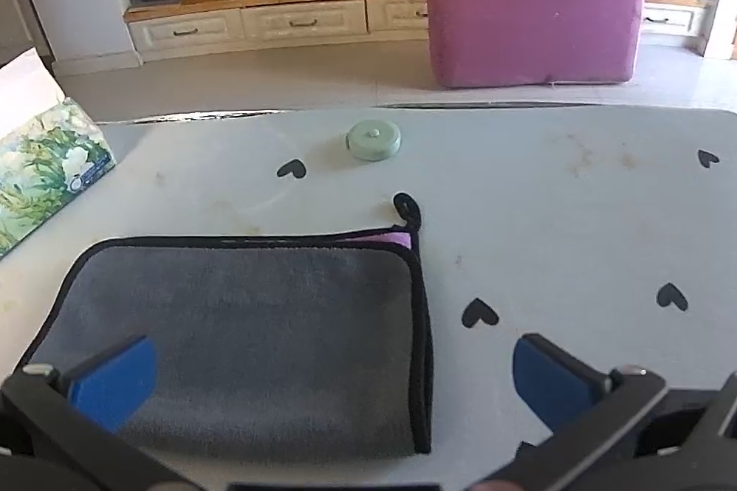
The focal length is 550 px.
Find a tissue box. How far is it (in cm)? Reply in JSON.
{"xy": [50, 158], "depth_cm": 47.4}
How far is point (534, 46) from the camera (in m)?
1.707
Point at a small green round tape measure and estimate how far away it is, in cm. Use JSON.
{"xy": [374, 141], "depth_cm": 51.2}
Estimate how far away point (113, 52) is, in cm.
217.5
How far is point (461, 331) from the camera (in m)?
0.376
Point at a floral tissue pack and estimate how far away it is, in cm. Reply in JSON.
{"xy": [9, 165], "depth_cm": 45.6}
